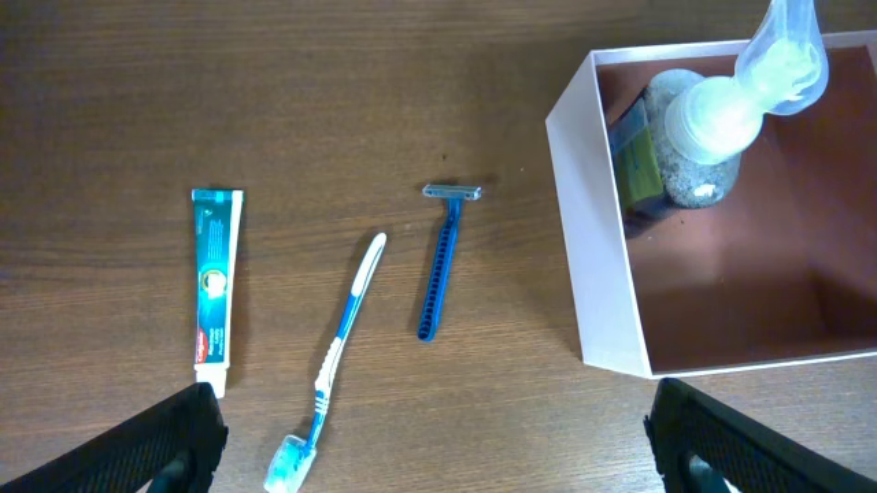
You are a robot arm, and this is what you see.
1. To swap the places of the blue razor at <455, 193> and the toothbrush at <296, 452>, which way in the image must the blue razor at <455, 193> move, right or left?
left
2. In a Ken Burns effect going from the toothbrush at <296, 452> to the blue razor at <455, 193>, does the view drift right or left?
right
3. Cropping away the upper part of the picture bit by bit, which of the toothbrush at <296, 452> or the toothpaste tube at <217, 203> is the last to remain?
the toothbrush
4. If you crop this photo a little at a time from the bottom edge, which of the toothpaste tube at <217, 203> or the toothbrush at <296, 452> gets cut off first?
the toothbrush
